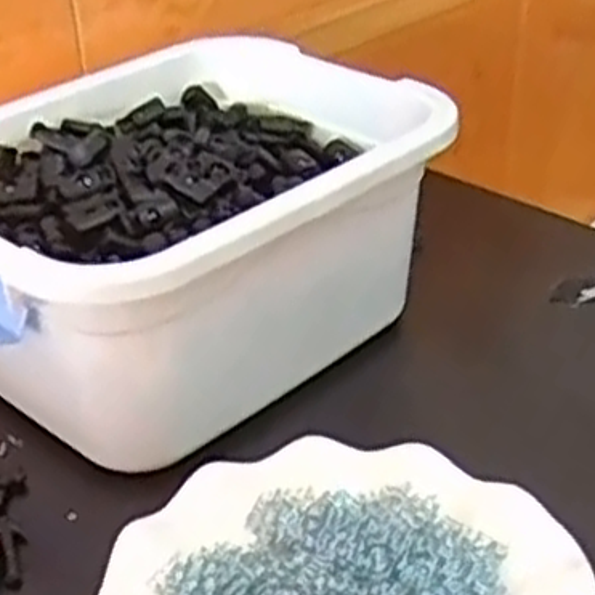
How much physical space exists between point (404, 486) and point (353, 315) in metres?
0.116

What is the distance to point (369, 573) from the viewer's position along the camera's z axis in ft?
1.353

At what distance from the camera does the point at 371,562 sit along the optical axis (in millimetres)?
417

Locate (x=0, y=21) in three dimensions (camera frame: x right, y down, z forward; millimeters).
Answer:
(-153, -142, 561)

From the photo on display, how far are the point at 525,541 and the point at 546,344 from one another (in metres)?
0.169

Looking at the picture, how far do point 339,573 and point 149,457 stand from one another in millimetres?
124

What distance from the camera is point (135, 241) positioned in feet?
1.612

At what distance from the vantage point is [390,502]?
0.443 meters

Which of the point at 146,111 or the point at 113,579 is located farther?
the point at 146,111

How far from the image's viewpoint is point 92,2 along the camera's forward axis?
23.65 inches

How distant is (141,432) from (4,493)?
67 mm

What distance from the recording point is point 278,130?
60.3 centimetres

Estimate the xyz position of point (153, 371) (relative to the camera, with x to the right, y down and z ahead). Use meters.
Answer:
(-0.064, 0.033, 0.476)

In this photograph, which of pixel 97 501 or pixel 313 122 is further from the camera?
pixel 313 122

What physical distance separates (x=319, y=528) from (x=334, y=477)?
32 millimetres

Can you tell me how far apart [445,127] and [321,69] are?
11.1cm

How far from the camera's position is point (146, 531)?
1.395 feet

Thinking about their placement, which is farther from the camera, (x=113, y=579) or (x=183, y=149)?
(x=183, y=149)

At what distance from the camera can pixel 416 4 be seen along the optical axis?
85.1cm

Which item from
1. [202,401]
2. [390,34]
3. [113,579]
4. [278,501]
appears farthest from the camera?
[390,34]

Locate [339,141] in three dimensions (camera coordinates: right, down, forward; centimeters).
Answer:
(2.3, -8.5, 59.5)

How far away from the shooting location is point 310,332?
52.6cm

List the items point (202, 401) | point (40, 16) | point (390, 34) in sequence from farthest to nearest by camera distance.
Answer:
point (390, 34), point (40, 16), point (202, 401)
